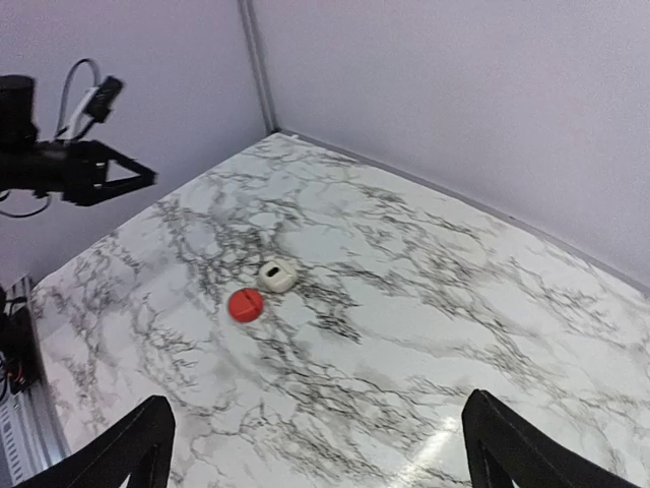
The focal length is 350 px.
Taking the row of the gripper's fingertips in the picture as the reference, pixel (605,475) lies below it.
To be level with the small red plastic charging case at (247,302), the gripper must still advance 31.0 cm.
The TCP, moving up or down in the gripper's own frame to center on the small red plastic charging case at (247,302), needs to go 18.2 cm down.
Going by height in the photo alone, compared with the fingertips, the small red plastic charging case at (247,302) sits higher.
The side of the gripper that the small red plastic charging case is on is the left.
